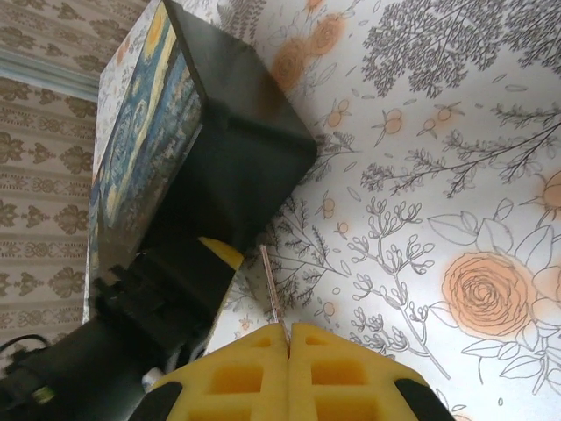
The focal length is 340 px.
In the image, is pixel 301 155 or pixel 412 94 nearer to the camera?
pixel 412 94

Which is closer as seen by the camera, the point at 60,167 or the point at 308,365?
the point at 308,365

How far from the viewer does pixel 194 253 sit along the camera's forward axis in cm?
21.8

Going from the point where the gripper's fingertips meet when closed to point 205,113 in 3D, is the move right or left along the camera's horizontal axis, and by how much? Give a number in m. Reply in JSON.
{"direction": "left", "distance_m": 0.042}

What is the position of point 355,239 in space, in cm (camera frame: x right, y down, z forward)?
(4.6, 1.8, 21.8)

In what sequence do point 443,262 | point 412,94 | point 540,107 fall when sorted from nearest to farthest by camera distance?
point 540,107 → point 443,262 → point 412,94

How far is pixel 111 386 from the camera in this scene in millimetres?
166

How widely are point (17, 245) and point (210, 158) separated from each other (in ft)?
2.39

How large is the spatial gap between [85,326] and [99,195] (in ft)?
0.65

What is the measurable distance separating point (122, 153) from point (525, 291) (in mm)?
301

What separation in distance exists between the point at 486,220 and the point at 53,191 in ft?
2.82

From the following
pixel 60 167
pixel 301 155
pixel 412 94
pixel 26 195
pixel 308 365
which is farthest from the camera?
pixel 60 167

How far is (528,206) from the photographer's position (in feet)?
0.49

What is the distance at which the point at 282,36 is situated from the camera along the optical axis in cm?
29.1

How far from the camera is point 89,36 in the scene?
67.5cm

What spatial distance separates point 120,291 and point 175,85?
128mm

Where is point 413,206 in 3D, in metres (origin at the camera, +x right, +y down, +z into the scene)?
(0.073, -0.002, 0.191)

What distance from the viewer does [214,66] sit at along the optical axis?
0.22 metres

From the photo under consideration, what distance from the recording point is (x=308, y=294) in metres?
0.24

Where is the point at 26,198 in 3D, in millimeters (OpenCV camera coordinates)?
(-551, -25, 727)

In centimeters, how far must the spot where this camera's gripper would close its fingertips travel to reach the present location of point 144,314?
10.7

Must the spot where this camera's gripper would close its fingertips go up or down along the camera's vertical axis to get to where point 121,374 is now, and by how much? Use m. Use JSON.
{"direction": "down", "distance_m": 0.047}

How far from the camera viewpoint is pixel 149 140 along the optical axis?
242 millimetres

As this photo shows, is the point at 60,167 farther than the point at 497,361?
Yes

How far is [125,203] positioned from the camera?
0.870 feet

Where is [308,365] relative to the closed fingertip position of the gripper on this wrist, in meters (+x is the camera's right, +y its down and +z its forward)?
(0.004, -0.005, -0.025)

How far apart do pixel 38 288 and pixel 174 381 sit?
0.83 m
